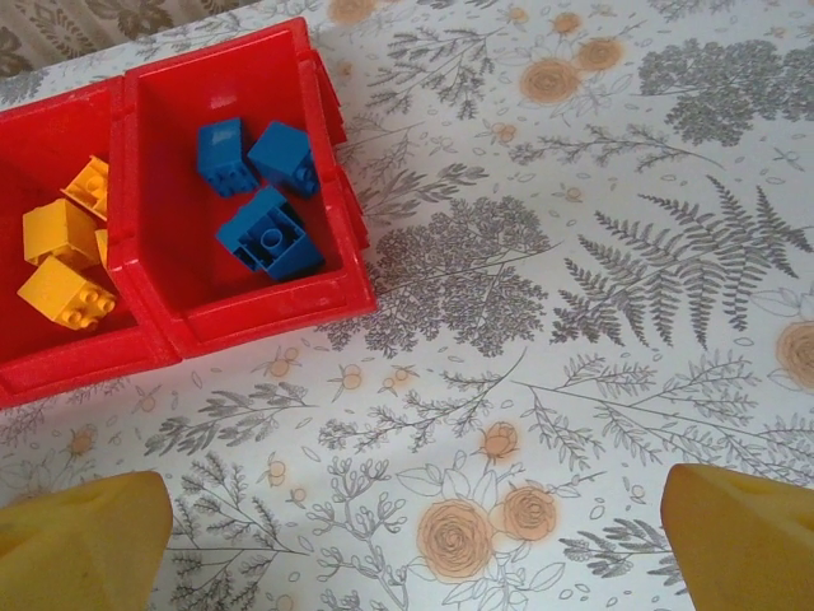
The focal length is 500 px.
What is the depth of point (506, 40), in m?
0.37
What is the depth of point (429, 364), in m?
0.29
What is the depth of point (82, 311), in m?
0.32
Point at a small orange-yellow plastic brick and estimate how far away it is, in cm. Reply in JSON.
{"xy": [69, 299], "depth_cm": 31.0}
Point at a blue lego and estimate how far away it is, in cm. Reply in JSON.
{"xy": [224, 168], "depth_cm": 33.1}
